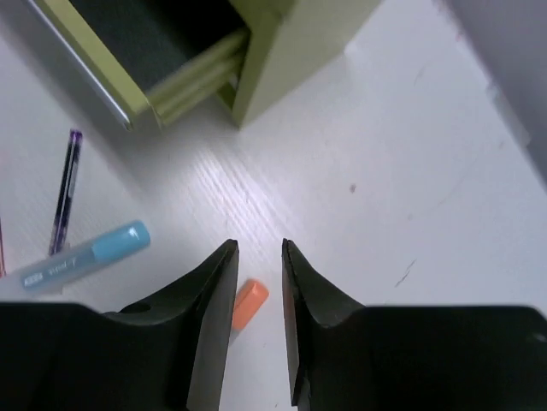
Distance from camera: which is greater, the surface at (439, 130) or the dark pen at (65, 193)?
surface at (439, 130)
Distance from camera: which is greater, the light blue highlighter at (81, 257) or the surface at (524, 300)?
surface at (524, 300)
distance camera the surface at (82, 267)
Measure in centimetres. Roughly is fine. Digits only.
27
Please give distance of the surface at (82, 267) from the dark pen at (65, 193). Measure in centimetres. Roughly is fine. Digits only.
7
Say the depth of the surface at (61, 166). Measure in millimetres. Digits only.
292
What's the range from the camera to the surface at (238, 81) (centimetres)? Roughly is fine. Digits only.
26
